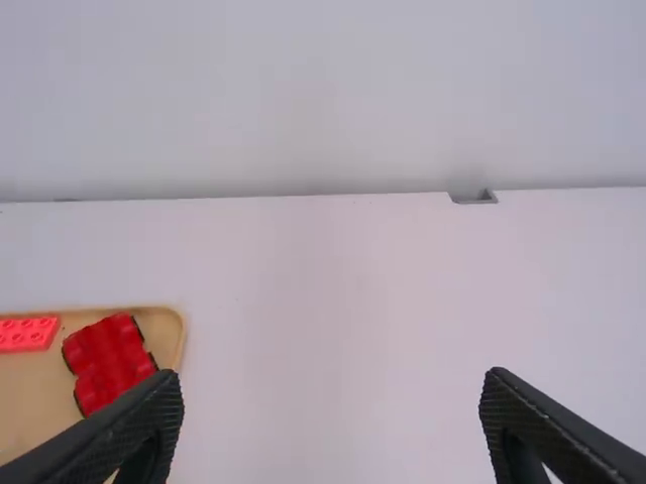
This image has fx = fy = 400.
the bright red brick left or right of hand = left
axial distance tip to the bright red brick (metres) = 0.219
